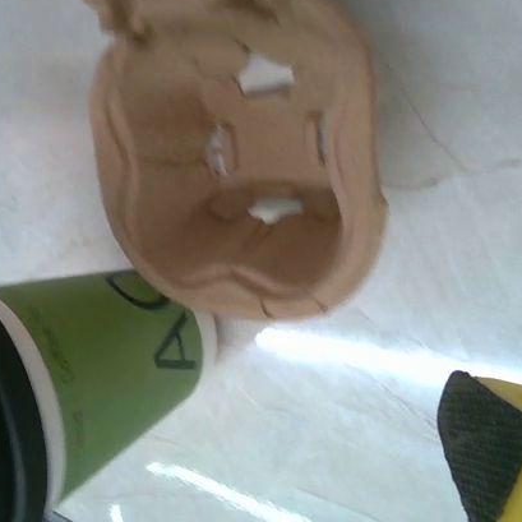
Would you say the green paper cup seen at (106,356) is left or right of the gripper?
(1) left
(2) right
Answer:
1
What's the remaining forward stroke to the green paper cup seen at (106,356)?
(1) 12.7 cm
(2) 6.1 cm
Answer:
2
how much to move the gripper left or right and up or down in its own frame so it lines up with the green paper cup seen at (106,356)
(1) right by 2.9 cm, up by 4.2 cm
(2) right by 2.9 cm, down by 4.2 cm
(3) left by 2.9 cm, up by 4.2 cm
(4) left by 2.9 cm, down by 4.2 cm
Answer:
4
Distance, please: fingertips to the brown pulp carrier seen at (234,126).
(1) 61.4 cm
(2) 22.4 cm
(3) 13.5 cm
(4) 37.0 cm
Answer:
3
